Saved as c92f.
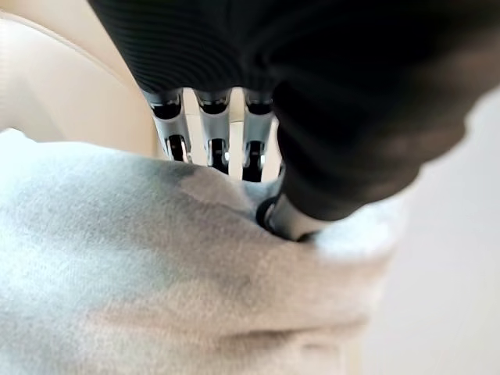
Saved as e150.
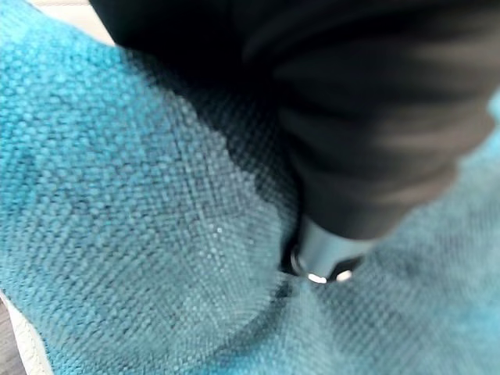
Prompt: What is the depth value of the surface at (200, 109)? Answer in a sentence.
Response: It's roughly 69 mm from the lens.

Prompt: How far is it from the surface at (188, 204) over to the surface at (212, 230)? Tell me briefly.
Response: 11 mm

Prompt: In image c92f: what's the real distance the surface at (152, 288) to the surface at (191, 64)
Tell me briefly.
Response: 84 mm

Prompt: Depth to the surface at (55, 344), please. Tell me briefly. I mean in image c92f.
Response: 94 mm, roughly.

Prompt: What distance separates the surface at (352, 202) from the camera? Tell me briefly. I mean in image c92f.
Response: About 73 mm from the camera.

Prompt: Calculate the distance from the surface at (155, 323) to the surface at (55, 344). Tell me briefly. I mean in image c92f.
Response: About 38 mm.

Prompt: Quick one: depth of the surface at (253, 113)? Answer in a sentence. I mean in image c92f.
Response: I'd estimate 130 mm.

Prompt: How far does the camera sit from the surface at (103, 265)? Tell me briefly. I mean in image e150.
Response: About 71 mm from the camera.

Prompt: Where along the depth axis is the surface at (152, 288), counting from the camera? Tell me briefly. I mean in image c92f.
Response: Estimated at 100 mm.

